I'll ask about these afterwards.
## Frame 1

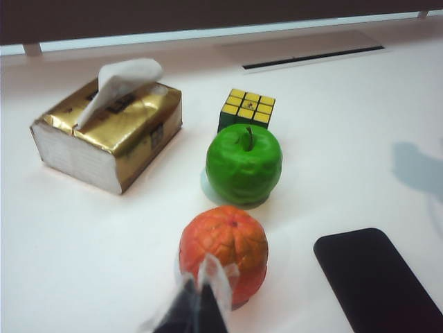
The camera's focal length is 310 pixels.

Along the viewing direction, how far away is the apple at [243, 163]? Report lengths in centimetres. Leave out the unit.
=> 28.9
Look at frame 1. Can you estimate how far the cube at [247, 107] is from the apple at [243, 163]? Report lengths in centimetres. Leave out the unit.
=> 10.6
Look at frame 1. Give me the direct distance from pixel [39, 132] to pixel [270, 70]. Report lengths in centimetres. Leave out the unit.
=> 39.3
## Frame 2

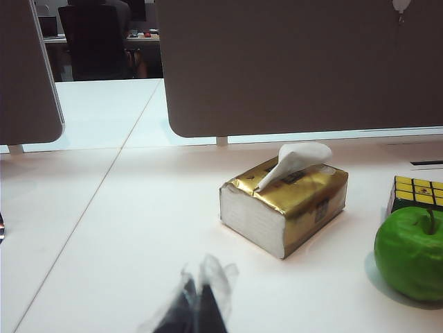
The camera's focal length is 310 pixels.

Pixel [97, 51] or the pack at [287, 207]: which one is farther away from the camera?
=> pixel [97, 51]
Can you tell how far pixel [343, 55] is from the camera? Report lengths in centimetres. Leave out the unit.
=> 56.6
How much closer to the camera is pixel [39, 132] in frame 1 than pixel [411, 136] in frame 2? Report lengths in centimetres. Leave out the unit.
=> 34.6
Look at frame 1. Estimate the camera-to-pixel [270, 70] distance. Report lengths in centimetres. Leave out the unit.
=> 56.7
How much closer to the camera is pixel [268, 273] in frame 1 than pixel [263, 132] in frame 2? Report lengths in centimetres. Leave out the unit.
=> 33.8
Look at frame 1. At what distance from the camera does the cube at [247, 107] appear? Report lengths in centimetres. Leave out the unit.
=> 37.1
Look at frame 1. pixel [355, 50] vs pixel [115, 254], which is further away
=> pixel [355, 50]
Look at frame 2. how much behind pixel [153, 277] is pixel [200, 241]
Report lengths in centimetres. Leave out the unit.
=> 5.0
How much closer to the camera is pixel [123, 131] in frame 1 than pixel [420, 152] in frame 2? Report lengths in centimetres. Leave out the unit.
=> 26.9
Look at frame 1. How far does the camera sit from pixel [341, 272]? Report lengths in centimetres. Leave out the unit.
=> 28.5
